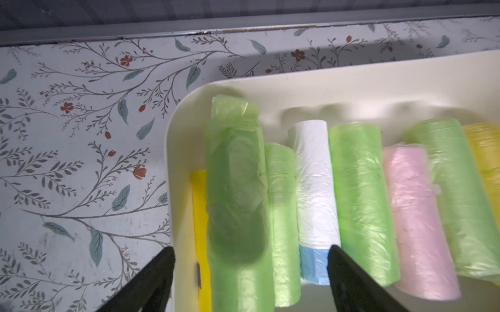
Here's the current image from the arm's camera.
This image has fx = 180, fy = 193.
Along the tool's pointing axis, how far past the tip is the storage box at (297, 89)?
Approx. 12.3cm.

What is the current distance between the fingertips and the short yellow roll at (200, 215)?
Approx. 8.8cm.

sideways and vertical correction to aim the gripper at the storage box at (297, 89)?
4.8cm to the right, then 6.5cm up.

how far forward must the claw go to be level with the white roll at (313, 175)
Approx. 8.0cm.

